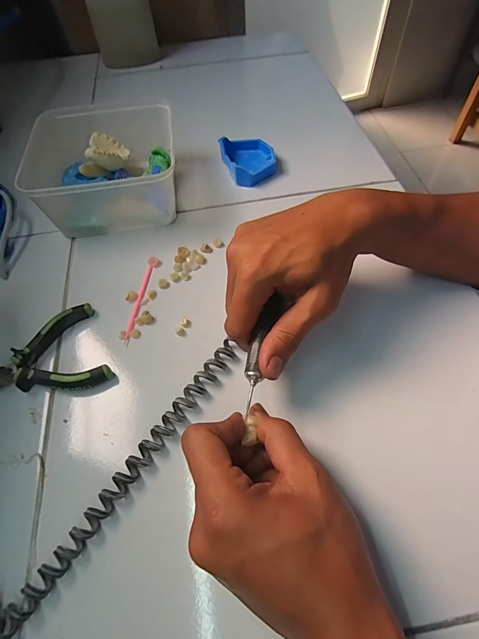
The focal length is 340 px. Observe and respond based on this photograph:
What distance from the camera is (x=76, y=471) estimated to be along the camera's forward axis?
25.7cm

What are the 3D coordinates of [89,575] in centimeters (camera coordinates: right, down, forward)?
(-9.9, 16.9, 22.5)

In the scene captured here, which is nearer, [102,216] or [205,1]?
[102,216]

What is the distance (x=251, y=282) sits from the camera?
0.238 metres

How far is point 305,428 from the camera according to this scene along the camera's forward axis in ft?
0.878

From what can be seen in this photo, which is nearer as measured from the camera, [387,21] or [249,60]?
[249,60]

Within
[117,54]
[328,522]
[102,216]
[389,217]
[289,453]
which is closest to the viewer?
[328,522]

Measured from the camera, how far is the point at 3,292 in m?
0.358

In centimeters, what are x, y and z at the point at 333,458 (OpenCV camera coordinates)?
(7.1, 10.5, 25.7)

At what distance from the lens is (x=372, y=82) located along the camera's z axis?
171.5cm

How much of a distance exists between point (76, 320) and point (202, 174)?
0.253 m

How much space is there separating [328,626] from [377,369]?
18.3 centimetres

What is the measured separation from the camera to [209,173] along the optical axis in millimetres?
455

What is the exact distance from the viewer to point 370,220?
24.8cm

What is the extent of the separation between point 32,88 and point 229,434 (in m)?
0.709

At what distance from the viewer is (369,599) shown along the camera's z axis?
168 millimetres

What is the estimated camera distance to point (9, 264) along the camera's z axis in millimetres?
377

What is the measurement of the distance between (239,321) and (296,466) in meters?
0.105

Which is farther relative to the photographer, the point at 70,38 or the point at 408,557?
the point at 70,38

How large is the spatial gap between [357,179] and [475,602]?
0.789 metres

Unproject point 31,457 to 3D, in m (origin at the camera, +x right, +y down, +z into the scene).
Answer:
(-0.164, 0.109, 0.268)

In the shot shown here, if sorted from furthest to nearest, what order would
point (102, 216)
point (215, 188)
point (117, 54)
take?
point (117, 54)
point (215, 188)
point (102, 216)

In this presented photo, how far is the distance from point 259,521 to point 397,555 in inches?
4.80
